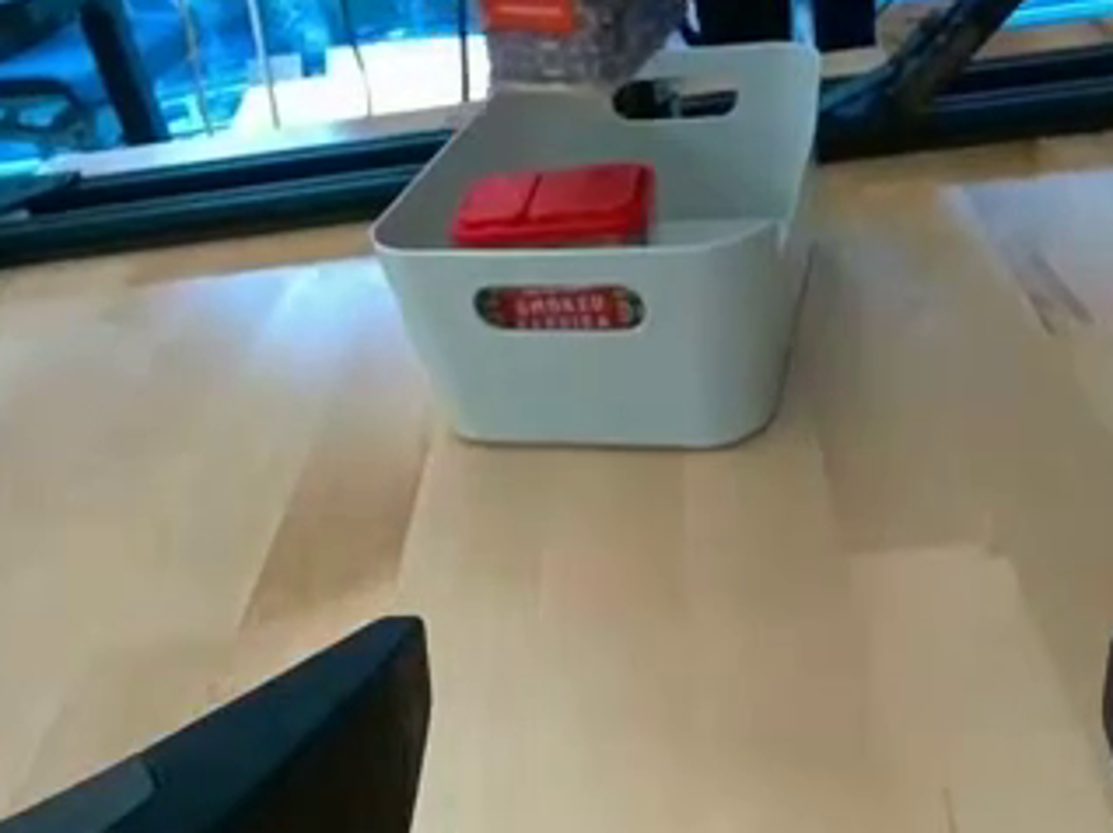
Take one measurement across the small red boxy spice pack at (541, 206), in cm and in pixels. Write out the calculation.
Actual size ≈ 6.4 cm
Endpoints: (460, 206), (652, 206)
Size in pixels = 652 - 460 = 192 px
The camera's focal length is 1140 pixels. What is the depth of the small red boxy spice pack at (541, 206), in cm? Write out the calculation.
Distance from the camera = focal length × actual size / size in pixels = 1140 × 6.4 / 192 = 38.0 cm
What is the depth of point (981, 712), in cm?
28.7
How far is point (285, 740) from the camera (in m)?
0.078
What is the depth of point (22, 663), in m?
0.348
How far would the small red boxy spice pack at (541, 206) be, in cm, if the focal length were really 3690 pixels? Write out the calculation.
Distance from the camera = focal length × actual size / size in pixels = 3690 × 6.4 / 192 = 123.0 cm
